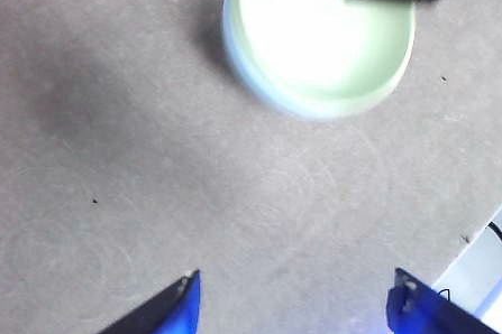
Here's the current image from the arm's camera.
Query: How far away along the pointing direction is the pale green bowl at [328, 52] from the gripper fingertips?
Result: 290mm
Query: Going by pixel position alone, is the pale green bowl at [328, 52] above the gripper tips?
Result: yes
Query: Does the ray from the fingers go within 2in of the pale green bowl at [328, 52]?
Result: yes
